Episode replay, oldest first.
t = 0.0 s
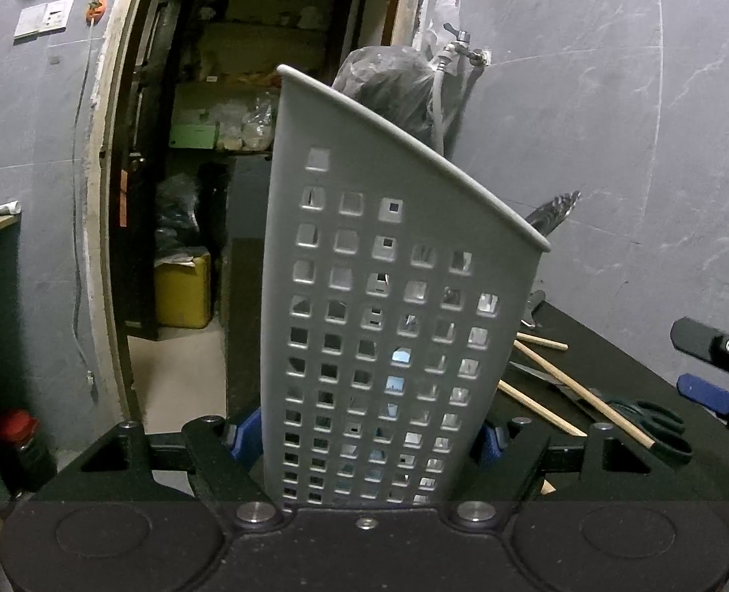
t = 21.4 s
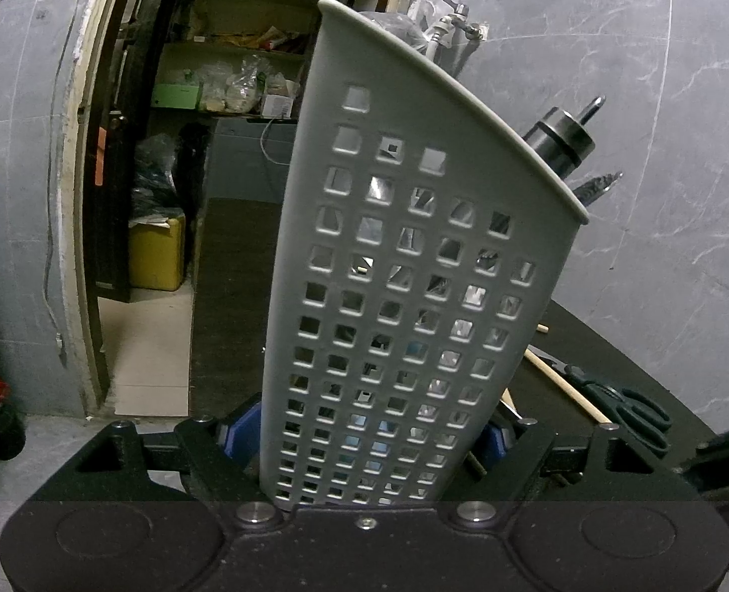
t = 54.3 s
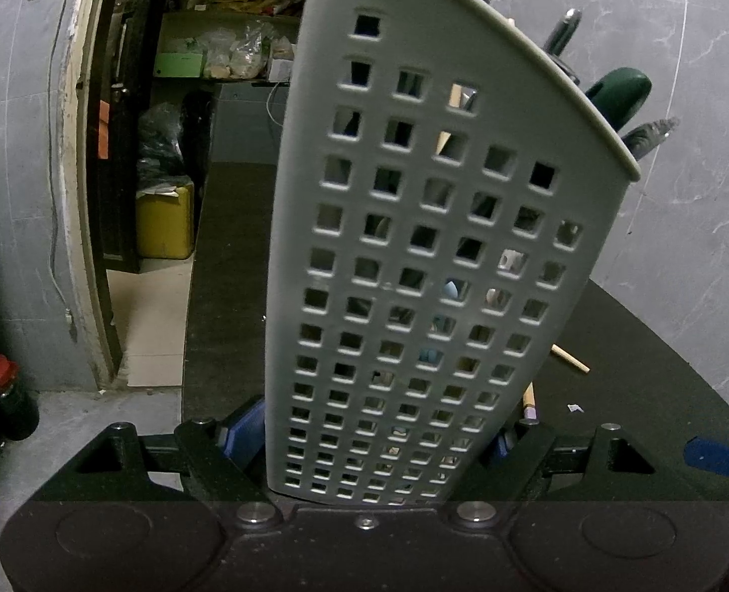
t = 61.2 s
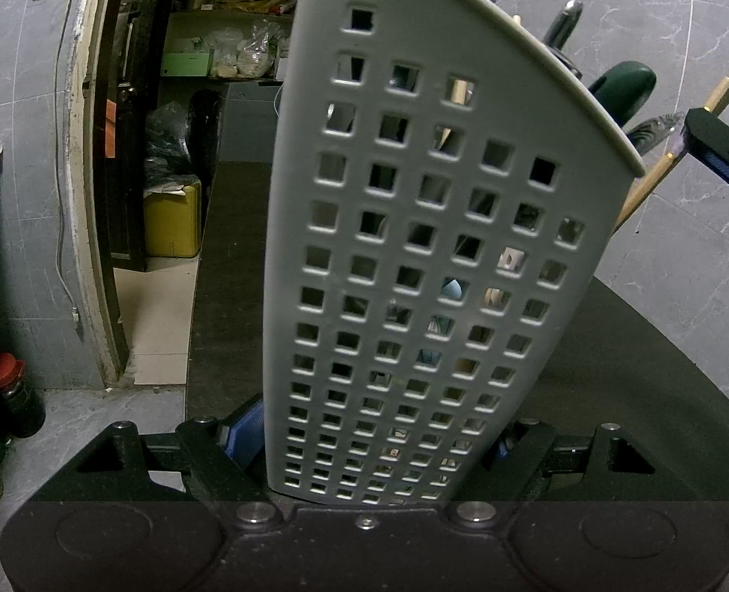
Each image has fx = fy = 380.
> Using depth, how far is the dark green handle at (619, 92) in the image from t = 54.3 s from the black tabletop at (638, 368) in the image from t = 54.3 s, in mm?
313 mm
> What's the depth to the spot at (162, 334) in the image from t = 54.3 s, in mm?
1214 mm
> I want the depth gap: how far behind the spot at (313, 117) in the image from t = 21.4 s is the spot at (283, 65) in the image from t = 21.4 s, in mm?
1668 mm
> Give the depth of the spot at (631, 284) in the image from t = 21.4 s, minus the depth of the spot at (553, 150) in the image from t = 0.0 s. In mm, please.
-154 mm
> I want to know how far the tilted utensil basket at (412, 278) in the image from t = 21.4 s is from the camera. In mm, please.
80 mm
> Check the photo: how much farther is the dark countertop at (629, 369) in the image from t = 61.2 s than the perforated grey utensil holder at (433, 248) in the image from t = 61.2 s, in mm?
192 mm
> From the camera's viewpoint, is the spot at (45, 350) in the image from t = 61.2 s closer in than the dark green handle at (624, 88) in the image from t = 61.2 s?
no
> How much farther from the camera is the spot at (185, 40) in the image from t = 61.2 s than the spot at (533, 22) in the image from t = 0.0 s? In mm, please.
887 mm
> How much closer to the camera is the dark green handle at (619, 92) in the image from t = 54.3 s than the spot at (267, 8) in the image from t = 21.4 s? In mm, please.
1469 mm
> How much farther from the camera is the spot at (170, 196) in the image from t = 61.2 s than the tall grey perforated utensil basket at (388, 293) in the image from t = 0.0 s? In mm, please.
1353 mm
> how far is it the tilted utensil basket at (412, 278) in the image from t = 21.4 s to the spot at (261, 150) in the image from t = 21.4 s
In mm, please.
1166 mm
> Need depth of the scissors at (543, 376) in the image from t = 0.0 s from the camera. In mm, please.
310 mm
